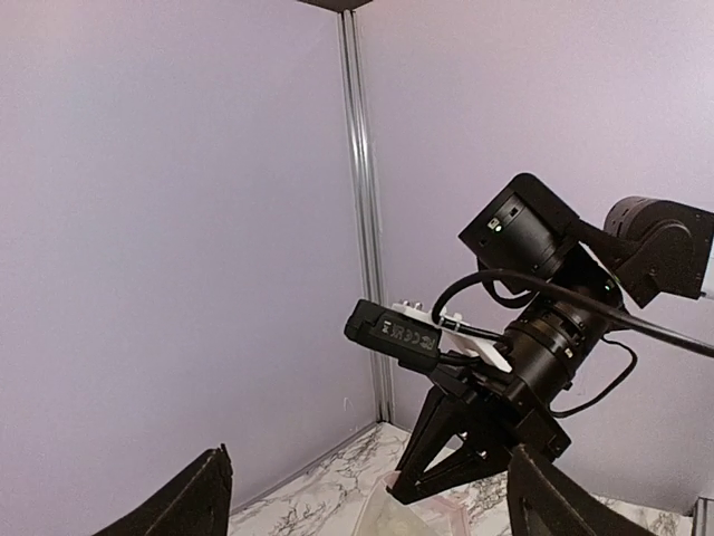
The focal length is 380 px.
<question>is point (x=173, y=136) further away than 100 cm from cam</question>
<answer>no</answer>
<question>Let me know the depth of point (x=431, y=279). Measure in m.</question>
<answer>Looks like 0.725 m.</answer>
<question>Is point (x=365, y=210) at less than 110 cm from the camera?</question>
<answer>yes</answer>
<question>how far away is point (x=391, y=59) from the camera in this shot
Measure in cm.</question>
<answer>I'd say 66.7 cm.</answer>
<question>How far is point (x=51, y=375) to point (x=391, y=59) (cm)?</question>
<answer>I'd say 80.0 cm.</answer>
